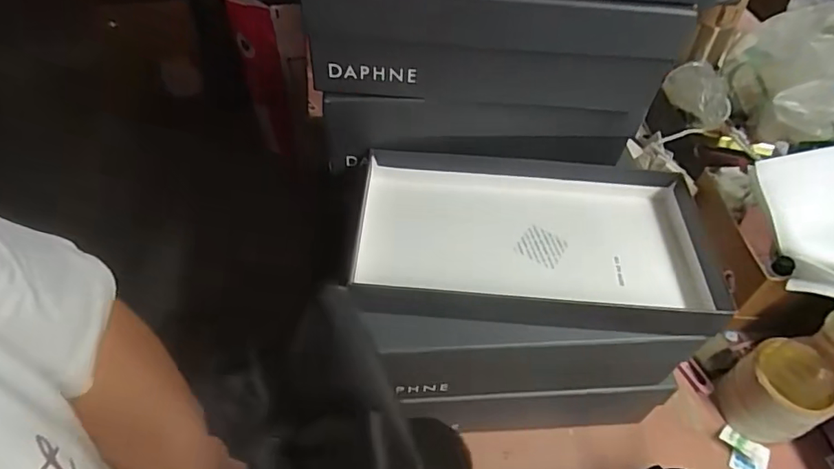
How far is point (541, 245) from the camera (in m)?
0.44
